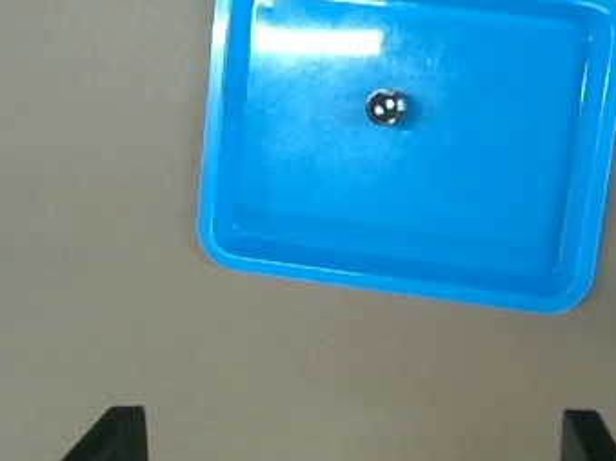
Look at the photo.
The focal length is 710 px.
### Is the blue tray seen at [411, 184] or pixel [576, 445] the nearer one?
pixel [576, 445]

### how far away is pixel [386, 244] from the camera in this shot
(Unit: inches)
24.2in

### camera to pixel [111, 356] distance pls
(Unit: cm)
68.8cm

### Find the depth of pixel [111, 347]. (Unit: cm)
68.6cm

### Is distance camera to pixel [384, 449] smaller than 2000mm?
yes

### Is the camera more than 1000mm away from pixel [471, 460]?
no

